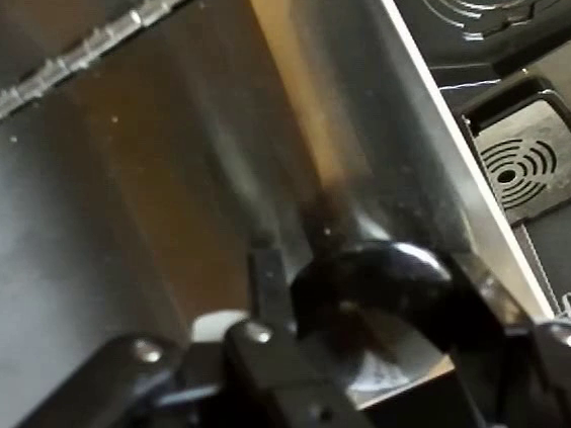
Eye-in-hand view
Which is farther from the spot the photo was taken from, the round dark knob at pixel <396, 260> or pixel <81, 384>?
round dark knob at pixel <396, 260>
What's the camera depth reading for pixel <375, 331> (centimetres)? No need to be exact.
16
For this image, is the camera closer to pixel <462, 256> or not, when compared with pixel <515, 396>?
no
Is pixel <162, 314> nearer the camera than pixel <198, 40> is?
no
Tell me the distance between the round dark knob at pixel <396, 260> and pixel <81, 384>. Measure in centimetres. No need to be exact.
8
How far back from the lens is pixel <421, 104> (centimetres)? No need to be exact.
16
Find the distance between pixel <515, 396> and pixel <162, 314>. Measure in centimetres. No need to be exact.
9
